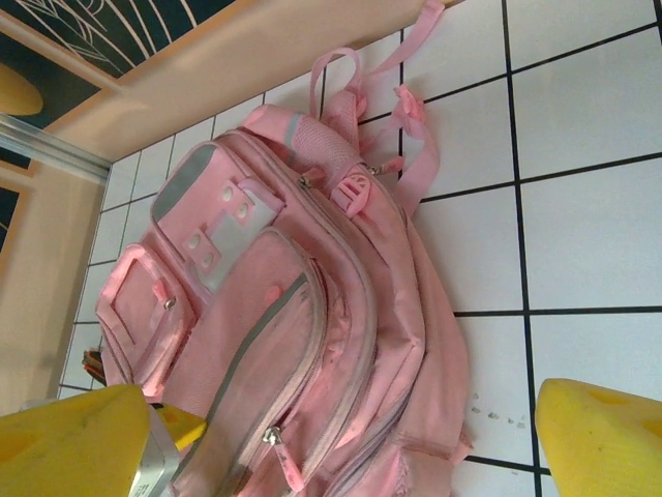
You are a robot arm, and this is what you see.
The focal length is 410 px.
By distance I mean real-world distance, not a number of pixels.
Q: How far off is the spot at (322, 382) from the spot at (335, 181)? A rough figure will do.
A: 175 millimeters
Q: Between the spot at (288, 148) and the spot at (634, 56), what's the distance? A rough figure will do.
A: 290 millimeters
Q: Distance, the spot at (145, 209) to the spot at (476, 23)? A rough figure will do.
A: 527 millimeters
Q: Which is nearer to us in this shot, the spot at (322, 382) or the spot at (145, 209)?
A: the spot at (322, 382)
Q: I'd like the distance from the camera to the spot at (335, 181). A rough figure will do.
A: 362 millimeters
